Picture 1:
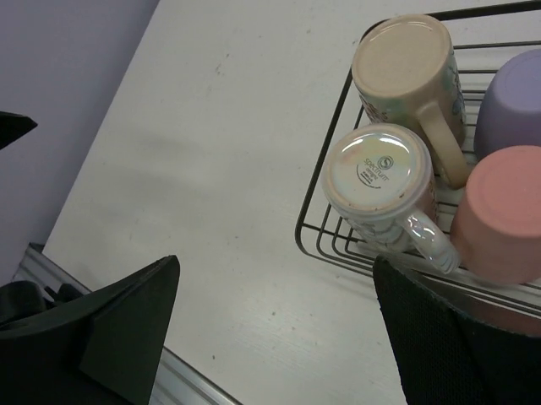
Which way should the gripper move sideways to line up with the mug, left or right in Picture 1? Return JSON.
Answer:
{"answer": "right"}
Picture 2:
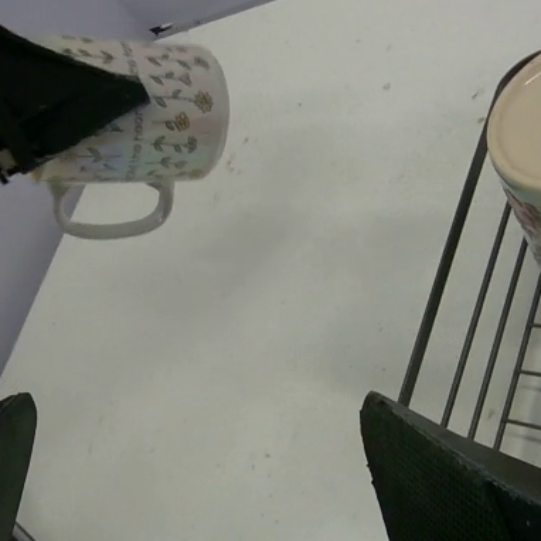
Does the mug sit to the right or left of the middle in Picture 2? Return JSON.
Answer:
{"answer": "left"}
